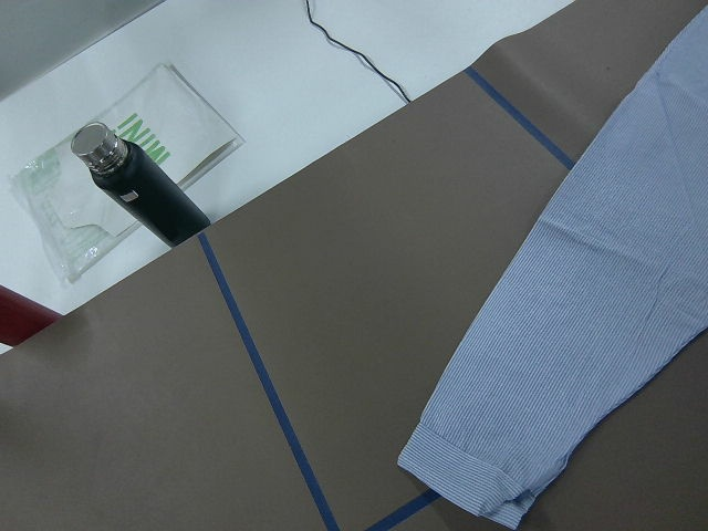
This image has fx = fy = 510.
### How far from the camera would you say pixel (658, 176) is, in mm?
529 millimeters

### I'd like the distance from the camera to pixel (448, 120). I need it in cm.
63.0 centimeters

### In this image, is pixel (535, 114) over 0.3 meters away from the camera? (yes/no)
yes

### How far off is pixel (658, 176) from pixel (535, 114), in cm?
15.1 centimeters

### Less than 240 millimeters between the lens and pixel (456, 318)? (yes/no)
no

